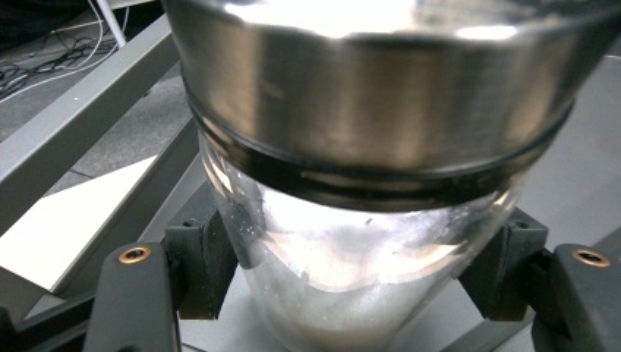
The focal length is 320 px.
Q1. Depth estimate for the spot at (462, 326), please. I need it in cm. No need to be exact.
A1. It's about 13 cm away.

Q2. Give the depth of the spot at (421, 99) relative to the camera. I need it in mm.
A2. Roughly 37 mm.

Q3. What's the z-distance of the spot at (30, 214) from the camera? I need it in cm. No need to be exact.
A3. It's 29 cm away.

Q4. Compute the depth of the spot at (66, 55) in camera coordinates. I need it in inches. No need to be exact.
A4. Roughly 64 in from the viewpoint.

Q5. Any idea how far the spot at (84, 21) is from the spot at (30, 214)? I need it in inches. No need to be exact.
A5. My estimate is 73 in.

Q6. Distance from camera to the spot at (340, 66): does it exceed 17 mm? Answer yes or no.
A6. Yes.

